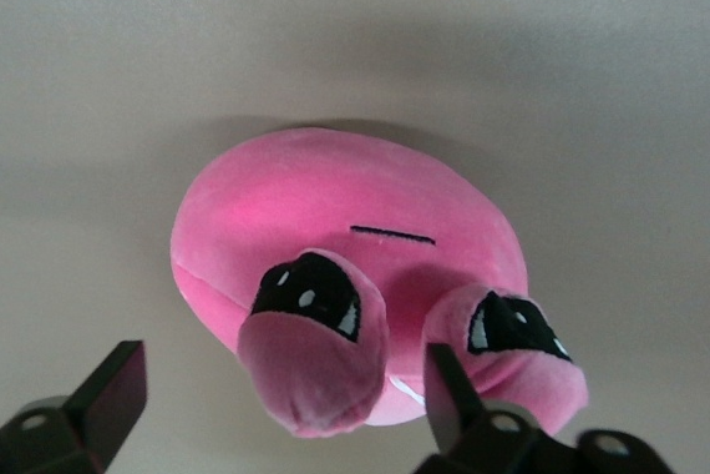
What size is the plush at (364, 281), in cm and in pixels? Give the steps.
Physical span ≈ 16.3 cm
Opposite edges: (179, 285), (526, 279)
Span in the image = sqrt((526 - 179)^2 + (285 - 279)^2) = 347 px
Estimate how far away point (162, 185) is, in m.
0.310
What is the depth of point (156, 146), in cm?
30.1
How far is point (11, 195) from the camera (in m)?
0.310
